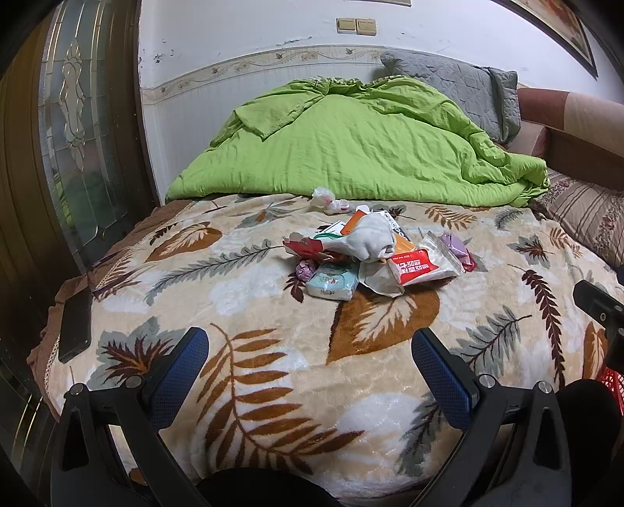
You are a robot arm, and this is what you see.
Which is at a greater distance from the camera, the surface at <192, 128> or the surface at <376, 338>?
surface at <192, 128>
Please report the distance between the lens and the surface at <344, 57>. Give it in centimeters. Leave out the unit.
74.1
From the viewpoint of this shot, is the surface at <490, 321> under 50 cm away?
yes
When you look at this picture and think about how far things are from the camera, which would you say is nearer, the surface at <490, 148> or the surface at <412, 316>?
surface at <412, 316>
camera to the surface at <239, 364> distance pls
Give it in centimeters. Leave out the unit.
20.5
